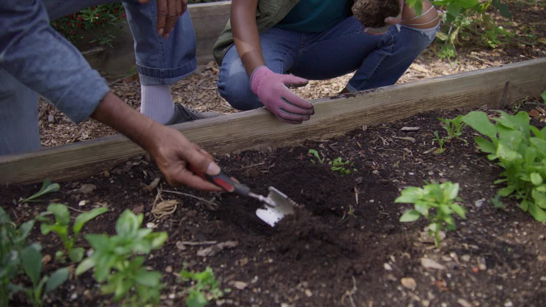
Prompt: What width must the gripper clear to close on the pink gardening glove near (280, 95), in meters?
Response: approx. 0.11 metres

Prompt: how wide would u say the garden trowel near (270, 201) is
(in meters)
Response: approx. 0.07 metres

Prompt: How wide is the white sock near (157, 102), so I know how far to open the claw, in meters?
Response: approx. 0.10 metres

